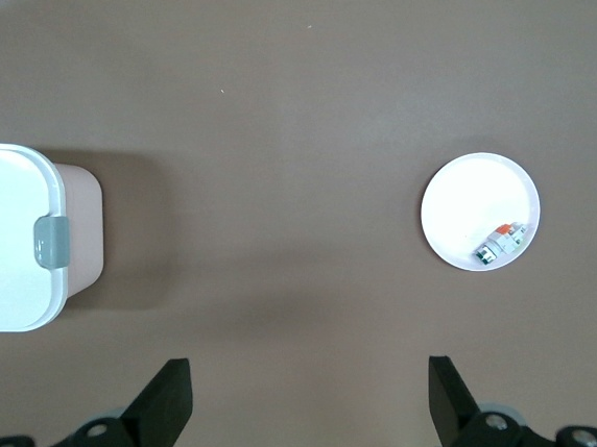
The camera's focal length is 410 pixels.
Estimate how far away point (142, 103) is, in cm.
63.0
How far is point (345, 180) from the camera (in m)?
0.64
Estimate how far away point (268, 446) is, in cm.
68.7
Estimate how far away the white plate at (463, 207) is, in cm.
64.1
